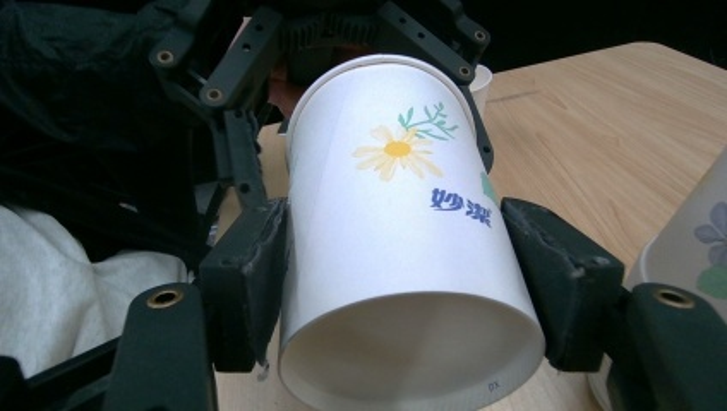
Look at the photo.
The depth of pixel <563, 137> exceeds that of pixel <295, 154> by 289 mm.
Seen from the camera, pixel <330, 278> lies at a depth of 68 mm.
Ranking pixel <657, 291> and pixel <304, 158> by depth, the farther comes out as pixel <304, 158>.
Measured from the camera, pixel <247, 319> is 66 mm away.
